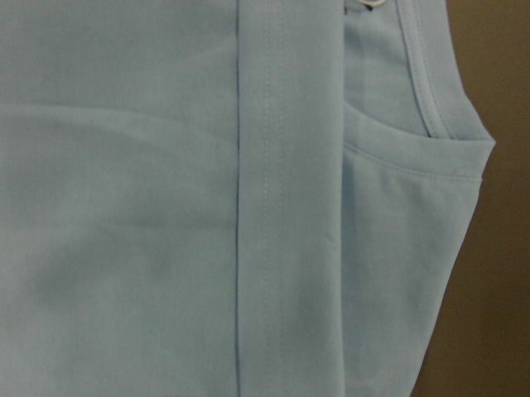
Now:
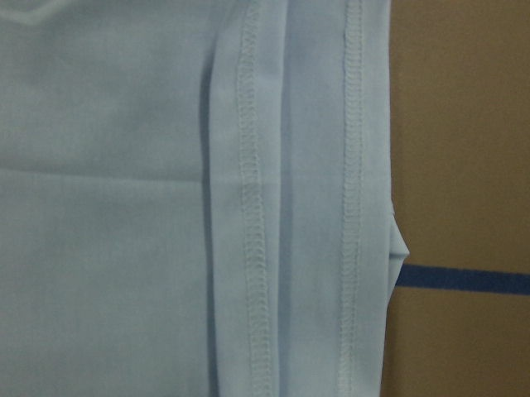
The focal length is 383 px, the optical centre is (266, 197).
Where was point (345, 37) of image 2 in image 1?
out of view
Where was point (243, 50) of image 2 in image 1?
out of view
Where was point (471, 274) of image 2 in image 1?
out of view
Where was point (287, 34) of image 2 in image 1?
out of view
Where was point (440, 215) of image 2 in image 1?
out of view
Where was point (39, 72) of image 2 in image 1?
out of view
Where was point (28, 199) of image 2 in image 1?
out of view
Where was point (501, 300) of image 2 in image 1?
out of view
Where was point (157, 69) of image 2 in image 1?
out of view
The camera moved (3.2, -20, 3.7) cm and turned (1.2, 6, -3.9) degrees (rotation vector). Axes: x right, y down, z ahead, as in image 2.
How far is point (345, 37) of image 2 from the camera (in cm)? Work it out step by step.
Same point in image 1: out of view, so can't triangulate
Depth ≈ 16.7 cm
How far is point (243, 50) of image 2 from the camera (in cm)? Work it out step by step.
Same point in image 1: out of view, so can't triangulate
Depth ≈ 15.9 cm
